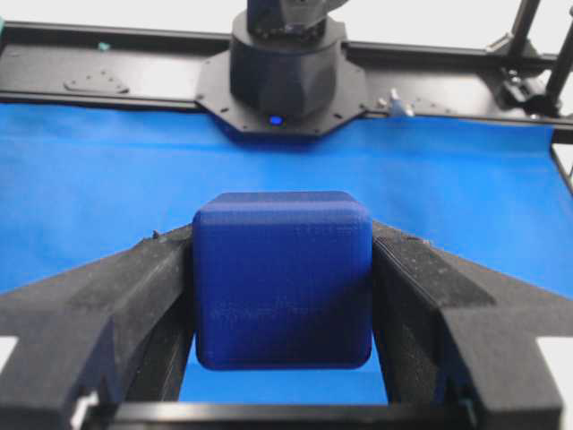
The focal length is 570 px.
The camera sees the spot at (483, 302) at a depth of 95 millimetres.
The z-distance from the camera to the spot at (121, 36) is 750 millimetres.
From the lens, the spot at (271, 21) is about 582 millimetres away.
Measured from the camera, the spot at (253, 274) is 134 millimetres away.
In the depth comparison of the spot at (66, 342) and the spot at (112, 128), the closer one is the spot at (66, 342).
